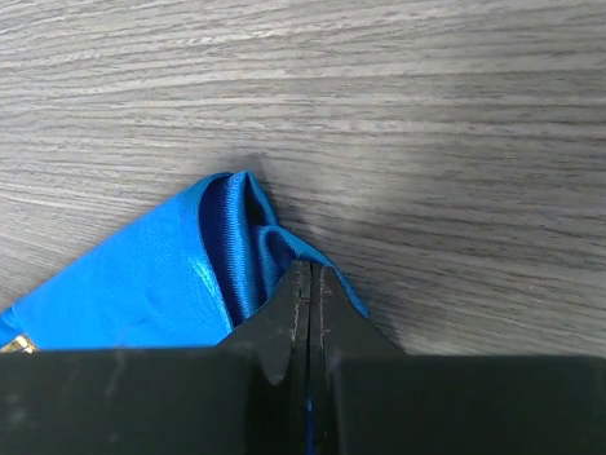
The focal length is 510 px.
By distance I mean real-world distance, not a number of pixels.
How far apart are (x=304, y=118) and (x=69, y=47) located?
4.22 inches

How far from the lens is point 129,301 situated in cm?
18.6

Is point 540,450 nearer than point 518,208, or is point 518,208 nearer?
point 540,450

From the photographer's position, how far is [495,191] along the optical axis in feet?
0.382

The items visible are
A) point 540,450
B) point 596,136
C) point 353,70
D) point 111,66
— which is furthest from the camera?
point 111,66

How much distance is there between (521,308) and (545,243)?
0.060 feet

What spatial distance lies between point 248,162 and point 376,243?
48 mm

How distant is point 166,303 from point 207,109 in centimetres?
6.6

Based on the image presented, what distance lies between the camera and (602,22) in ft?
0.306

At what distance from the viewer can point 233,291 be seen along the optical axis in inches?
5.81

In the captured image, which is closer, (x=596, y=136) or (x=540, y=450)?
(x=540, y=450)

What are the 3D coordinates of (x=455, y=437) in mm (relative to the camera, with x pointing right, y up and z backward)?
(10, -13, -32)

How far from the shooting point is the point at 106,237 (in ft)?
0.707

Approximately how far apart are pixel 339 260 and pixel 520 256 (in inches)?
2.02

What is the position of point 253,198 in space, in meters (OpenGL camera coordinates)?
(-0.015, 0.009, -0.152)

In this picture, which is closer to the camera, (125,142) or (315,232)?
(315,232)

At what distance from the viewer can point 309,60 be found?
133 millimetres

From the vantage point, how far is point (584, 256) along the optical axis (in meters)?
0.109

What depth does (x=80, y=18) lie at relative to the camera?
0.180 meters

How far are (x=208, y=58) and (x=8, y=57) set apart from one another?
11.6 centimetres

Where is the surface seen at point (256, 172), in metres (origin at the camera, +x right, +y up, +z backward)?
(-0.014, 0.017, -0.156)

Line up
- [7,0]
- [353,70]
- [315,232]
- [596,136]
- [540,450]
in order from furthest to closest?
[7,0] → [315,232] → [353,70] → [596,136] → [540,450]

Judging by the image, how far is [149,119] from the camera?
0.579ft
